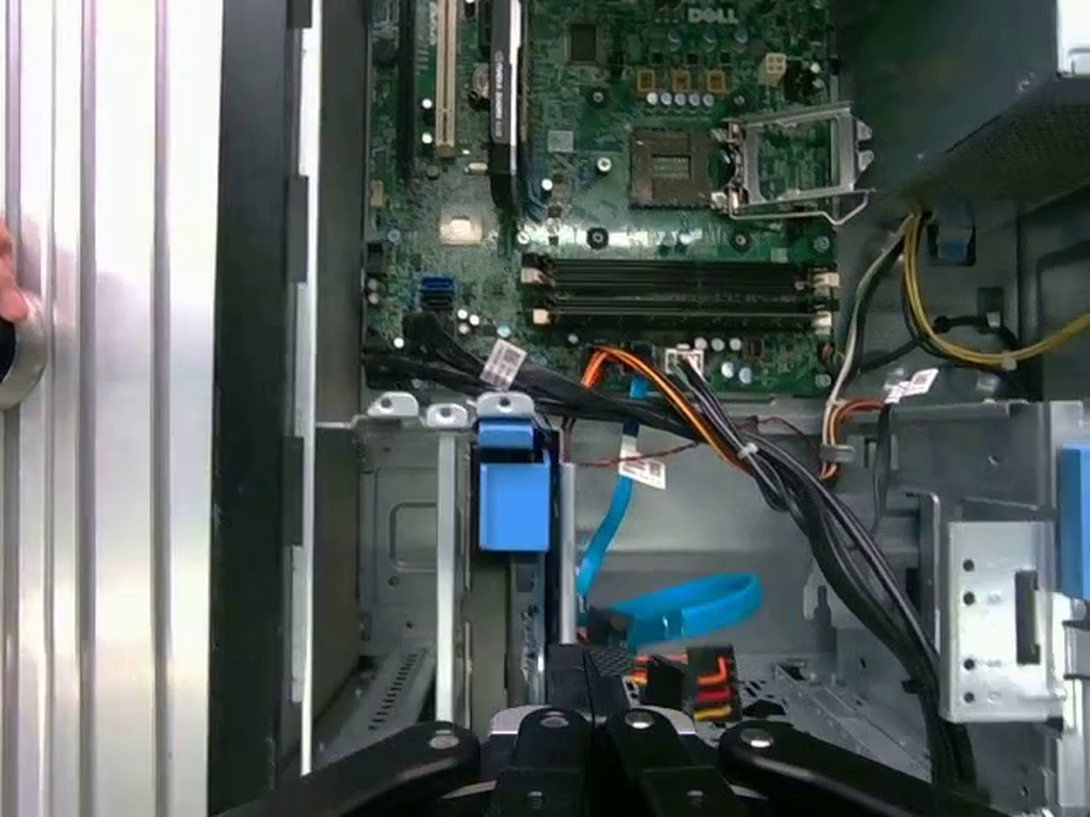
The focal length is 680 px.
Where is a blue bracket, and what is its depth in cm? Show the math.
Pixel: (516, 489)
Edge pixels: (514, 419), (516, 552)
Span in the image = sqrt((516 - 514)**2 + (552 - 419)**2) = 133 px
True span ~ 4.0 cm
Depth = focal length * true span / span in the image = 680 * 4.0 / 133 = 20.5 cm
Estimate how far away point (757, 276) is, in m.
0.346
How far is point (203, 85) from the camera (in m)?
0.368
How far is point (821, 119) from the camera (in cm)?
35.3
